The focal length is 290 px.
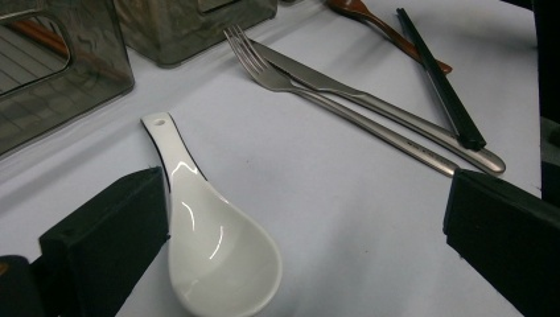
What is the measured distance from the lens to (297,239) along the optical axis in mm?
143

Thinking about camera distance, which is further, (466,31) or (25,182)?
(466,31)

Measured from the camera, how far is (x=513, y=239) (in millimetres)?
65

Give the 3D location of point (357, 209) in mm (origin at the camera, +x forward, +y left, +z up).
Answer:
(159, -43, -28)

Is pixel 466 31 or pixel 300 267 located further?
pixel 466 31

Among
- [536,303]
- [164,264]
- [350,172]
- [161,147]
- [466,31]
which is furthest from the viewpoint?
[466,31]

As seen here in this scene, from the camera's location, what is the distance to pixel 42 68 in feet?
0.64

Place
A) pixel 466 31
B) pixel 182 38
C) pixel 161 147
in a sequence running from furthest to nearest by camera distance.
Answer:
1. pixel 466 31
2. pixel 182 38
3. pixel 161 147

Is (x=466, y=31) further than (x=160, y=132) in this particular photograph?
Yes

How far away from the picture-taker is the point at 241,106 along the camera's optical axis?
201 millimetres

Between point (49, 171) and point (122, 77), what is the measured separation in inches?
2.82

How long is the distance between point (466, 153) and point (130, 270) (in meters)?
0.21

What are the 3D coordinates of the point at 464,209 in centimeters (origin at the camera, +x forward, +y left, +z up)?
(7.6, -4.9, -1.4)

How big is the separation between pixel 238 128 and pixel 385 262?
4.53 inches

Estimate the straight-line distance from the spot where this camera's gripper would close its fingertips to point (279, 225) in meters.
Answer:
0.04

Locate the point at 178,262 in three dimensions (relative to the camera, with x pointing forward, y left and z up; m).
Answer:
(0.115, 0.041, -0.042)

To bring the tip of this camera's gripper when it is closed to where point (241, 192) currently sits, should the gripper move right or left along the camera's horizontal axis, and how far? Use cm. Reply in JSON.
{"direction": "left", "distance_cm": 3.1}

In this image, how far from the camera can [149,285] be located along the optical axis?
0.12 metres

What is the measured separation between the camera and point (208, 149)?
172 millimetres

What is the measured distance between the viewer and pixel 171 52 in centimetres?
21.0

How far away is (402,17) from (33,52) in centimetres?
35.3

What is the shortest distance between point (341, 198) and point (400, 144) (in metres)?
0.07

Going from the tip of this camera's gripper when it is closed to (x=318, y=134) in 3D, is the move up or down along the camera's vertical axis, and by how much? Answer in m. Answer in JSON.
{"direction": "up", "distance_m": 0.024}

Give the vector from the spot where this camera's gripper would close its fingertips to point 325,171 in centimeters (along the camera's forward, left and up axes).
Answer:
(6.0, -1.8, 0.0)

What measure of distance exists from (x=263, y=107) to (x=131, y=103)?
0.287 ft

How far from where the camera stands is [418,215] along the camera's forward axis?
162mm

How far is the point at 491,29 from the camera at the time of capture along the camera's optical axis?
36.0cm
